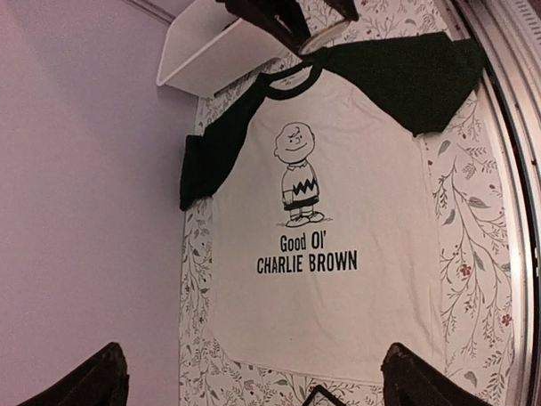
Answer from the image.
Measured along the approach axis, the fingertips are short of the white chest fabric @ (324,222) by 39 cm.
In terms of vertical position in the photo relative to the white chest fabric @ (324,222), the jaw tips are further down.
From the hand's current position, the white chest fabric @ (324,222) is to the right.
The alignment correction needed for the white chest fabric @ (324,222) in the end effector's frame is 12 cm to the right and 15 cm down.
